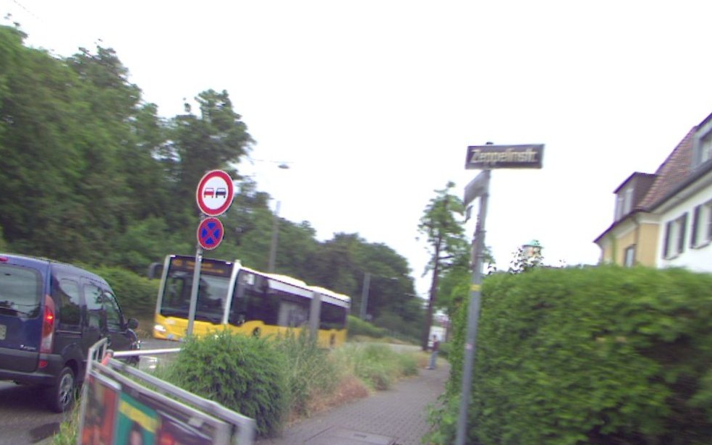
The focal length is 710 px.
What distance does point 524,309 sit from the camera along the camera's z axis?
19.5ft

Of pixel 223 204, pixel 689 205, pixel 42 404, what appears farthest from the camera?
pixel 689 205

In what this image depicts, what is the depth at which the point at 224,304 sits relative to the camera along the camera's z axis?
22.6 metres

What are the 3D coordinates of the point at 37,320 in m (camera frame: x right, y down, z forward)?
(-3.68, 1.08, 7.92)

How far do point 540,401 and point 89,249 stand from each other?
31.3 meters

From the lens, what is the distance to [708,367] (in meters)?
4.33

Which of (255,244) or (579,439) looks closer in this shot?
(579,439)

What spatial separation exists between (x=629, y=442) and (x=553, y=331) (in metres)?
0.90

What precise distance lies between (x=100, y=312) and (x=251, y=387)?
303 cm

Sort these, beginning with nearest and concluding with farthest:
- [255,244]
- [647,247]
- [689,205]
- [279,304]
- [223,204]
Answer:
1. [223,204]
2. [689,205]
3. [279,304]
4. [647,247]
5. [255,244]

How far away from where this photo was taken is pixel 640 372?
459 cm

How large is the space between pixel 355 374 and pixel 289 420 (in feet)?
18.8

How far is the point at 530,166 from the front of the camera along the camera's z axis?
5748 mm

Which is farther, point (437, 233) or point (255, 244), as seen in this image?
point (255, 244)

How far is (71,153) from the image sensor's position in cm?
3339

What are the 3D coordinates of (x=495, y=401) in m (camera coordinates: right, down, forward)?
(1.20, 1.50, 6.17)

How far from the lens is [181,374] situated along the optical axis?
7.88 meters

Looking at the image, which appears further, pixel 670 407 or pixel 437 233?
pixel 437 233

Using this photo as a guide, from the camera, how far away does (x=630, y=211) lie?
34119 millimetres

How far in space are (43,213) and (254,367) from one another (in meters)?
27.4

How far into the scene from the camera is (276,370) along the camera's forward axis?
822 cm

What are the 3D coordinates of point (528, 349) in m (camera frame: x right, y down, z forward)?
(1.36, 0.98, 5.71)

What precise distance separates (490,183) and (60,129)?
37.7 meters
